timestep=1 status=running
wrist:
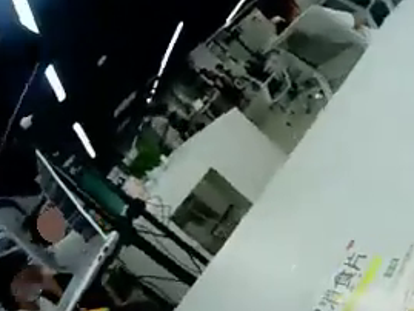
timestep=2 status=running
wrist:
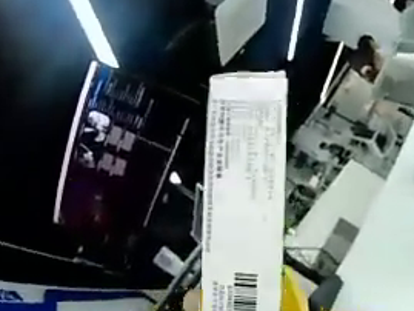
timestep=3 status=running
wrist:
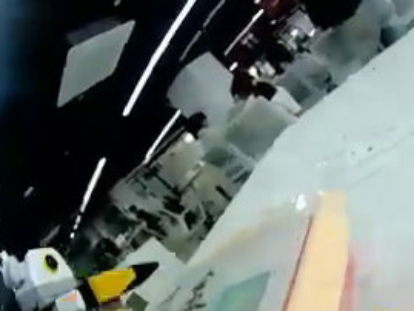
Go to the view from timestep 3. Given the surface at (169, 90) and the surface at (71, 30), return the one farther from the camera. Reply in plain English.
The more distant is the surface at (169, 90).
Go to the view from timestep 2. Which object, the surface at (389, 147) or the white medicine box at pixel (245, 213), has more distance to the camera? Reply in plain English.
The more distant is the surface at (389, 147).
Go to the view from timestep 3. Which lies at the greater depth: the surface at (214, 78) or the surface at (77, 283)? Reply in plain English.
The surface at (214, 78), by depth.
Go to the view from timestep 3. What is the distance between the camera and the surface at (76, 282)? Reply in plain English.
Around 0.346 meters.
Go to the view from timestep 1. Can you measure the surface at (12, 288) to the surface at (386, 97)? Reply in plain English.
Somewhere around 1.572 meters.
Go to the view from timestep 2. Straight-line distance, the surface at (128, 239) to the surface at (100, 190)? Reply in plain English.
It's about 0.199 meters.
